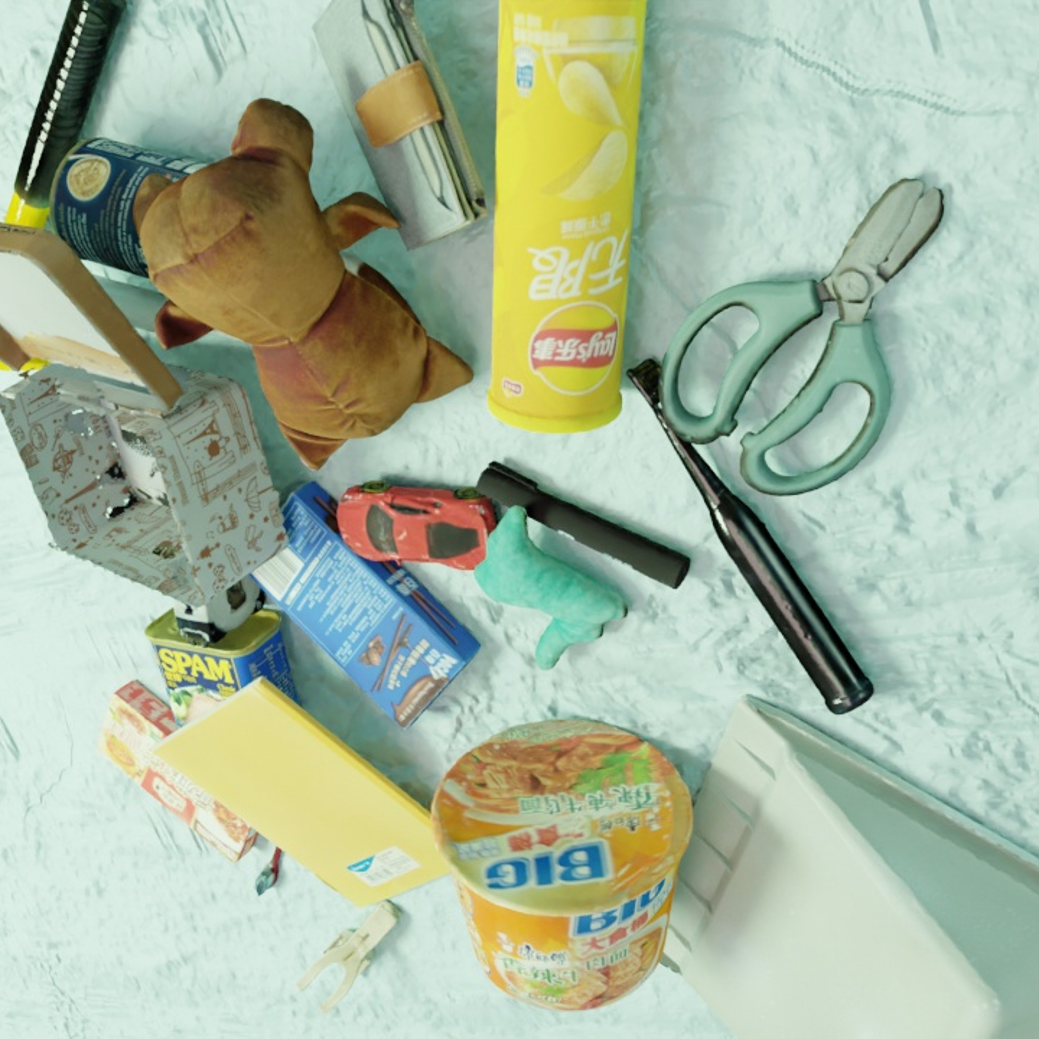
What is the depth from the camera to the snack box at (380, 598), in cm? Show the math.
Opposite edges: (282, 508), (453, 678)
Real size parallel to the image plane ≈ 15.9 cm
Size in the image = sqrt((453 - 282)^2 + (678 - 508)^2) = 241 px
Focal length ≈ 1320 px
Distance from the camera = focal length * real size / size in the image = 1320 * 15.9 / 241 = 87.1 cm
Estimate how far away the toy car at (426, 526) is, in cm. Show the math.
Opposite edges: (336, 512), (496, 527)
Real size parallel to the image plane ≈ 9.8 cm
Size in the image = sqrt((496 - 336)^2 + (527 - 512)^2) = 161 px
Distance from the camera = focal length * real size / size in the image = 1320 * 9.8 / 161 = 80.3 cm
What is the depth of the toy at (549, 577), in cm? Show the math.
Opposite edges: (502, 514), (596, 639)
Real size parallel to the image plane ≈ 9.2 cm
Size in the image = sqrt((596 - 502)^2 + (639 - 514)^2) = 156 px
Distance from the camera = focal length * real size / size in the image = 1320 * 9.2 / 156 = 77.8 cm
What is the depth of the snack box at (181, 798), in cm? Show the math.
Opposite edges: (109, 704), (255, 843)
Real size parallel to the image plane ≈ 16.0 cm
Size in the image = sqrt((255 - 109)^2 + (843 - 704)^2) = 202 px
Distance from the camera = focal length * real size / size in the image = 1320 * 16.0 / 202 = 104.6 cm
